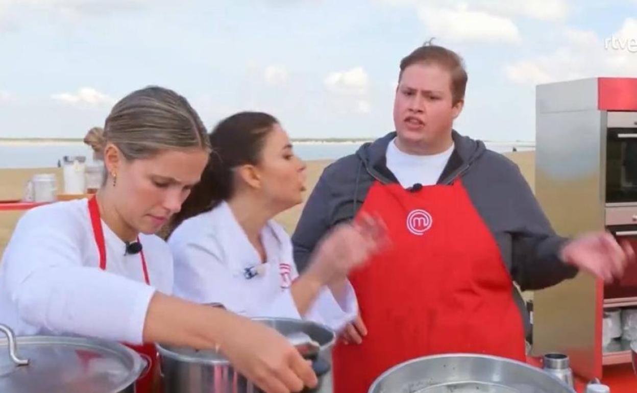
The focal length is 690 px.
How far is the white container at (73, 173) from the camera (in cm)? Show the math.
Endpoints: (74, 156), (74, 194)
True size ≈ 25.0 cm
Apparent size = 194 − 156 = 38 px
Distance = focal length × true size / apparent size = 690 × 25.0 / 38 = 453.9 cm
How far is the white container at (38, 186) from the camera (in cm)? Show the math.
Endpoints: (25, 188), (56, 188)
True size ≈ 19.2 cm
Apparent size = 56 − 25 = 31 px
Distance = focal length × true size / apparent size = 690 × 19.2 / 31 = 427.4 cm
